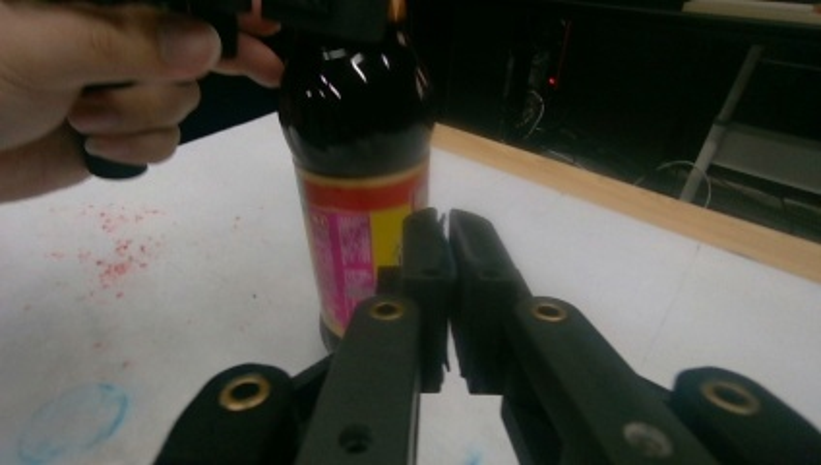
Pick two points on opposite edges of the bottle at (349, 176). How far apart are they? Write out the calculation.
Actual size ≈ 5.2 cm
Endpoints: (300, 186), (426, 161)
Size in pixels = sqrt((426 - 300)^2 + (186 - 161)^2) = 128 px
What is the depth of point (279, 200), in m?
0.396
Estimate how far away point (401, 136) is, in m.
0.158
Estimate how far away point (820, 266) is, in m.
0.347
